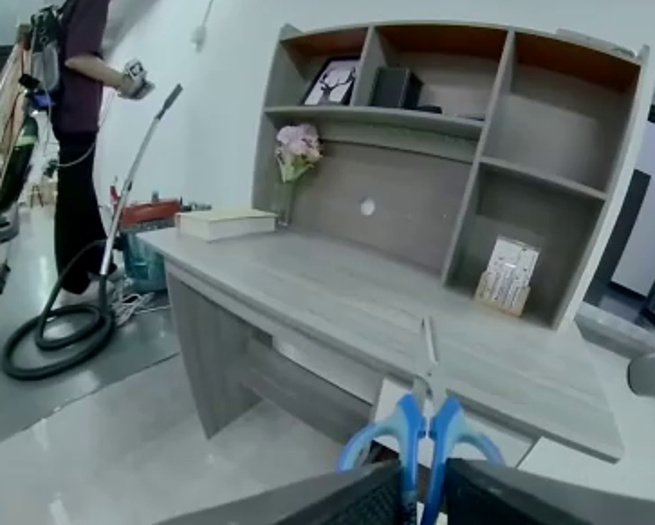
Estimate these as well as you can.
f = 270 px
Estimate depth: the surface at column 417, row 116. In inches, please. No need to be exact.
21
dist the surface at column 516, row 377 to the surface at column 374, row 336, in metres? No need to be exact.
0.19
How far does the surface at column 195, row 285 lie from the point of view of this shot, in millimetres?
596
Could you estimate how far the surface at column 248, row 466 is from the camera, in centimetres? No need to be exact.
79
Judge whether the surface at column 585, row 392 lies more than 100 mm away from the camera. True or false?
true
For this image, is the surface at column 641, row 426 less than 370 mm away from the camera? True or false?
false
